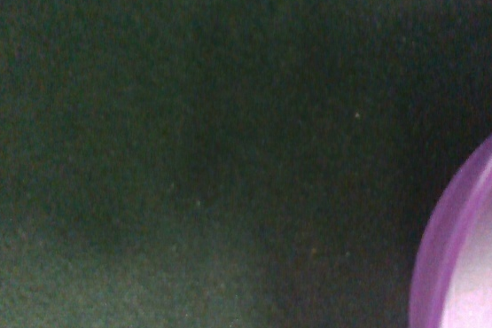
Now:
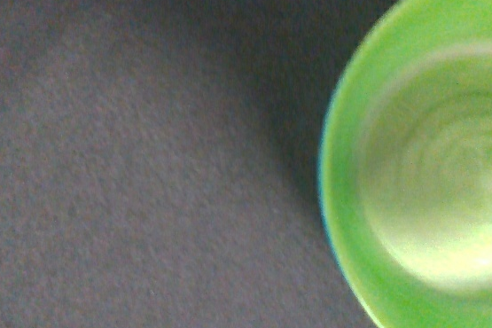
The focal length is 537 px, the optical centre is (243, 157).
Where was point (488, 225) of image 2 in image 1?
out of view
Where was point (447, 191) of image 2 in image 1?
out of view
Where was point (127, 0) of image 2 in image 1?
out of view
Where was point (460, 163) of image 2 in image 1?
out of view
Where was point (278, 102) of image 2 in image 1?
out of view
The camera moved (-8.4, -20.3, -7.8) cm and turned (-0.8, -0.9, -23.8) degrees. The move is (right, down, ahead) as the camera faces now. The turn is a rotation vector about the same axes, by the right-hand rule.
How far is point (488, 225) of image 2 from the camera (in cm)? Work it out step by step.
Match in image 1: out of view, so can't triangulate
Estimated depth ~ 18.9 cm
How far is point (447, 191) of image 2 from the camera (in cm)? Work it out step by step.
Match in image 1: out of view, so can't triangulate
Estimated depth ~ 19.0 cm
